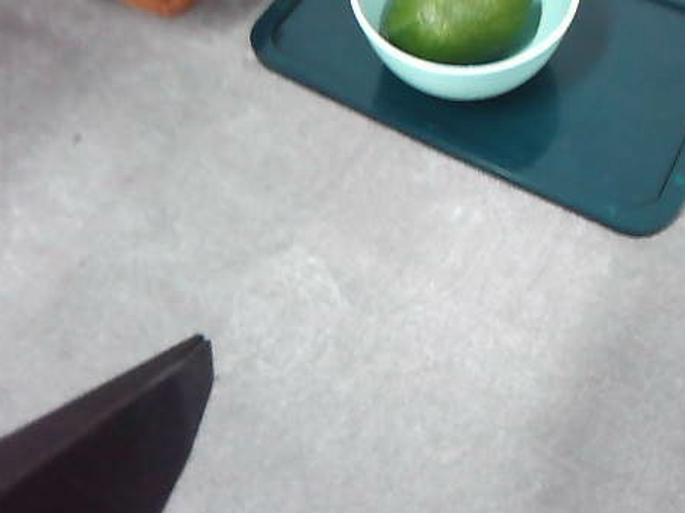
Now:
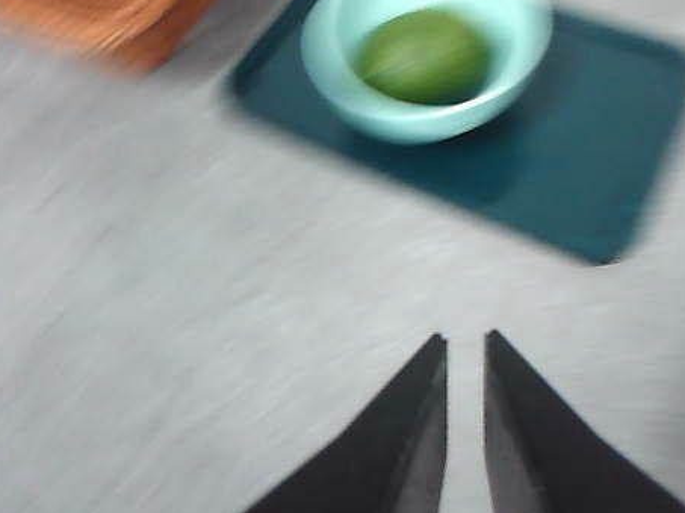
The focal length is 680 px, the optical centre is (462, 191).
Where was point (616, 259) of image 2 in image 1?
[652, 231]
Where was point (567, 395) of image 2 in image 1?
[599, 365]
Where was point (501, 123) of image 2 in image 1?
[534, 85]
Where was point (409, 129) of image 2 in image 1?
[446, 84]
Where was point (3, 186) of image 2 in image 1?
[24, 128]
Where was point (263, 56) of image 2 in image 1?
[292, 4]
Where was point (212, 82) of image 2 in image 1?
[239, 29]
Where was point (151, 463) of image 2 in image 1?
hidden
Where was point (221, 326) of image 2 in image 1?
[247, 279]
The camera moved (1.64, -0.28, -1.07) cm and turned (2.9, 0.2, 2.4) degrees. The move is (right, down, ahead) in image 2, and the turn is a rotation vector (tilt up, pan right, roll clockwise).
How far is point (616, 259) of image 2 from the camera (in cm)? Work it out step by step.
In image 1: (652, 231)
Lens distortion: small
Corrected for the turn = (652, 231) rotated by (-2.9, -0.2, -2.4) degrees = (652, 258)
Parallax in x = 652 − 616 = 36 px
Pixels from centre = 652 − 462 = 190 px
Depth = (focal length × move right − pixels from centre × move ahead) / parallax = (680 × 1.64 − 190 × (-1.07)) / 36 = (1115.2 − (-203.3)) / 36 = 1318.5 / 36 = 36.6 cm
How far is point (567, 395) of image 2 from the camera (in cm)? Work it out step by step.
In image 1: (599, 365)
Lens distortion: small
Corrected for the turn = (599, 365) rotated by (-2.9, -0.2, -2.4) degrees = (606, 396)
Parallax in x = 606 − 567 = 39 px
Pixels from centre = 606 − 462 = 144 px
Depth = (focal length × move right − pixels from centre × move ahead) / parallax = (680 × 1.64 − 144 × (-1.07)) / 39 = (1115.2 − (-154.08)) / 39 = 1269.28 / 39 = 32.5 cm
